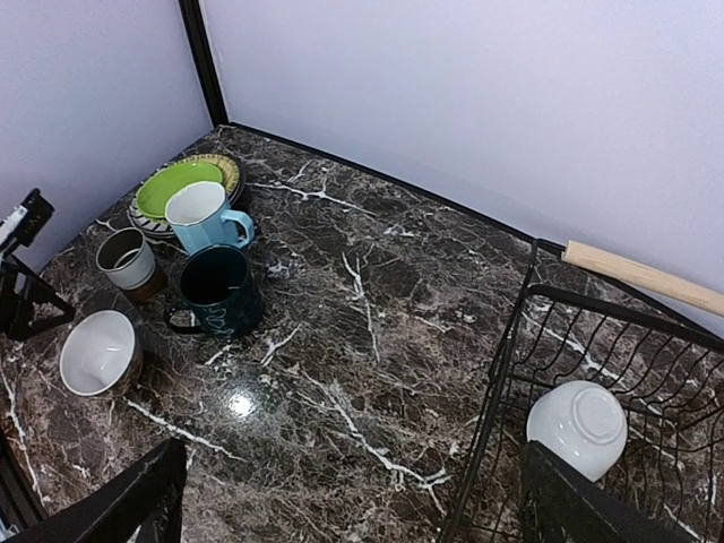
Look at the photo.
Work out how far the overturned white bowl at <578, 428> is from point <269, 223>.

Roughly 49.2 centimetres.

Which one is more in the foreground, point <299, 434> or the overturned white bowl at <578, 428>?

The overturned white bowl at <578, 428>.

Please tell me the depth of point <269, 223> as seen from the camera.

Roughly 58.4 centimetres.

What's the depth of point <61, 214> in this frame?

Roughly 59.8 centimetres.

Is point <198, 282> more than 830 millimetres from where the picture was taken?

No.

